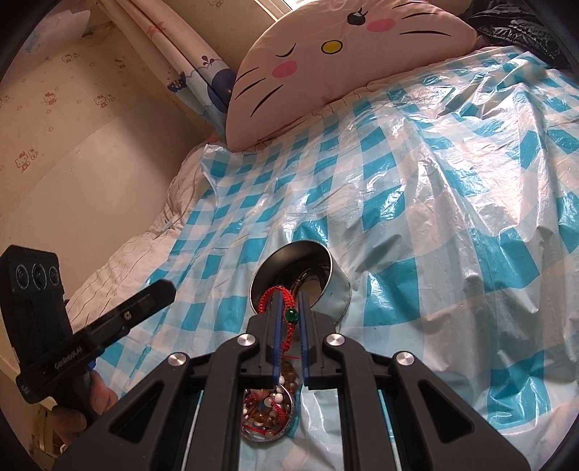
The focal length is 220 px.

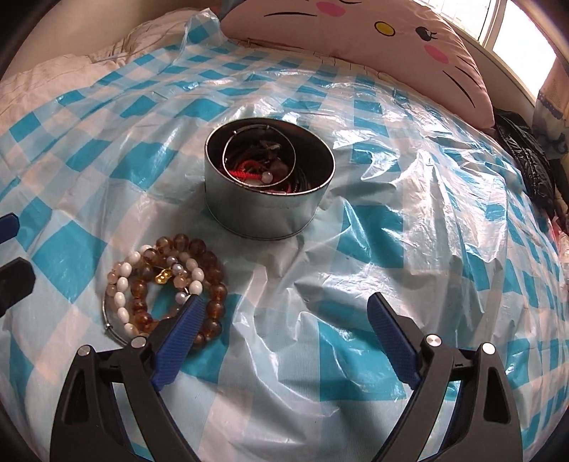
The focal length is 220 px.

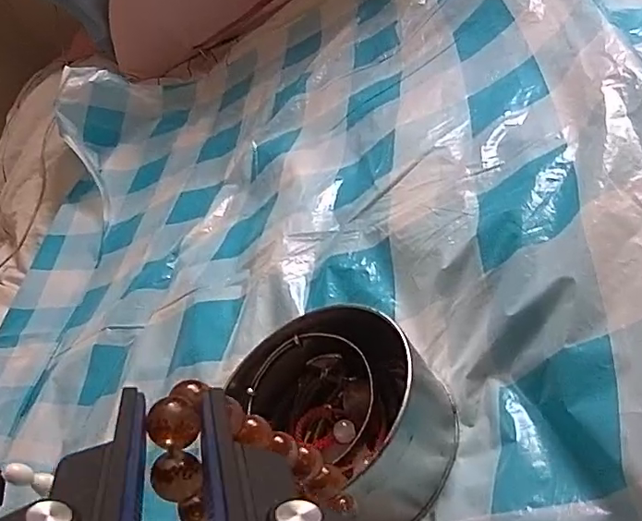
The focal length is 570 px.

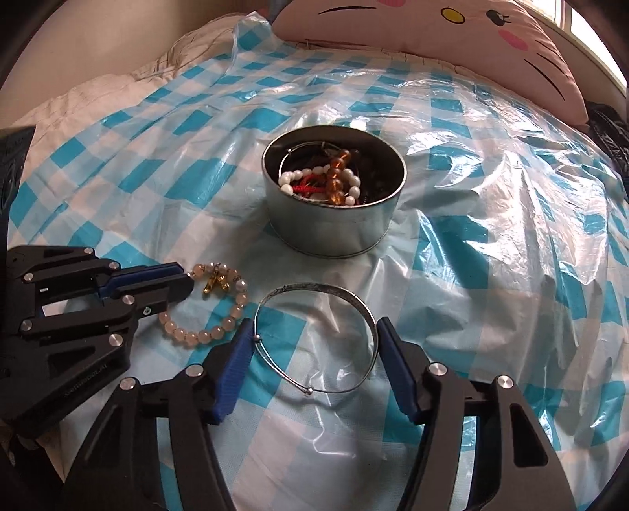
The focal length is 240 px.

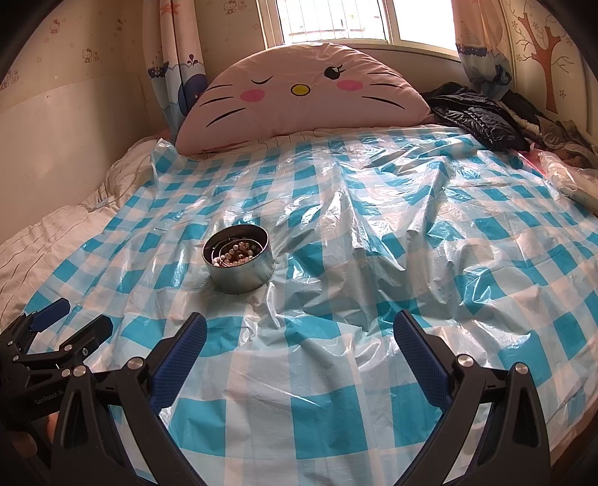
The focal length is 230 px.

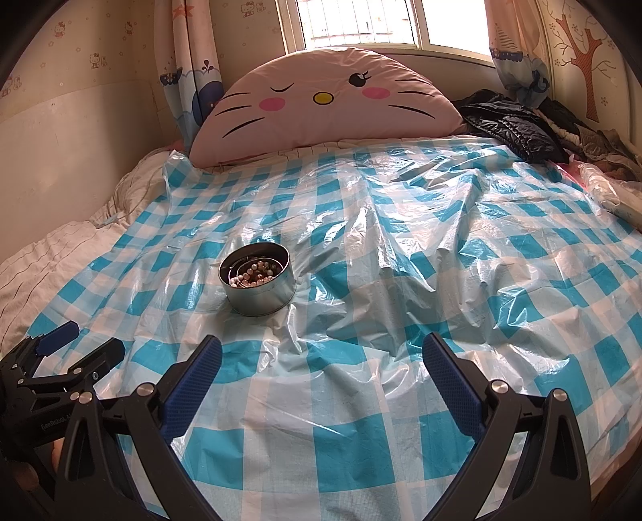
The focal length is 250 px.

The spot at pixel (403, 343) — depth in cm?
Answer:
23.3 centimeters
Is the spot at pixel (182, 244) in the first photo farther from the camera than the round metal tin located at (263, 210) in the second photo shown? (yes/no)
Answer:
yes
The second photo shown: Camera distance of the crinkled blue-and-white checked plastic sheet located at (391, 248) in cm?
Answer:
15.5 centimeters
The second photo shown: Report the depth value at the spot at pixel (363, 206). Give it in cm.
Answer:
18.1 centimeters
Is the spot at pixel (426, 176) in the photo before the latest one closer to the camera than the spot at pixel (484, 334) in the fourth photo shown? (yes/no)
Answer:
no
